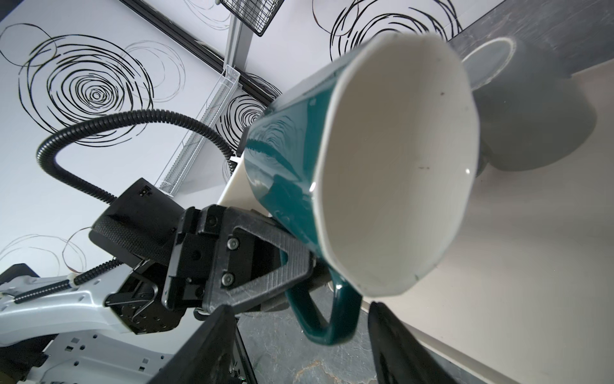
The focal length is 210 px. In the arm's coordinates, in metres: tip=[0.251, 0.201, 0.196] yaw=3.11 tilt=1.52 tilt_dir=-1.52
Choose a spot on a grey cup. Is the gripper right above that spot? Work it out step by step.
Grey cup: pixel (531, 116)
Going straight down, the gripper lands at: (322, 322)
Offset right in the image ≈ 0.146 m
Offset up in the image ≈ 0.128 m
Image right, in the arm's axes = (cos(yaw), sin(yaw)) = (cos(3.11), sin(3.11)) = (-1.000, 0.032)
Image up, in the arm's axes = (-sin(yaw), cos(yaw)) = (-0.032, -1.000)
Move = offset right * image right + offset up * image up = 0.146 * (-1.000, 0.032) + 0.128 * (-0.032, -1.000) = (-0.150, -0.123) m
New position = tip + move = (0.251, 0.201) + (-0.150, -0.123) = (0.101, 0.078) m
Length of the move = sqrt((-0.150)^2 + (-0.123)^2) = 0.194 m
Lined up (within 0.02 m)? 0.194 >= 0.02, so no
